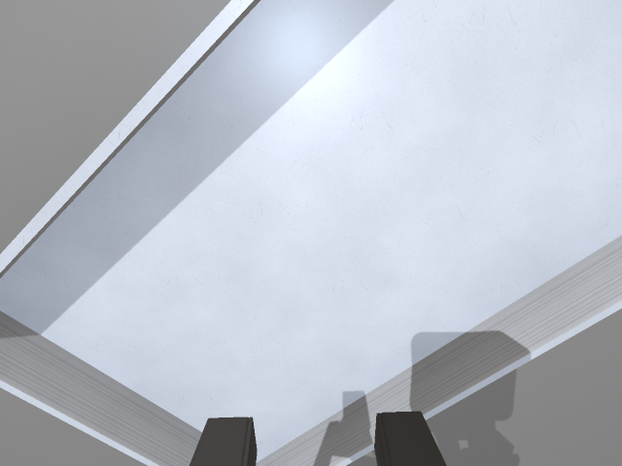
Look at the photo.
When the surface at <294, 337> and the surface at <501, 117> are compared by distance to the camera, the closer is the surface at <501, 117>.
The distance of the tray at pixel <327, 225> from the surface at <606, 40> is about 0.120m.
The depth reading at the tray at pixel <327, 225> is 0.178m.
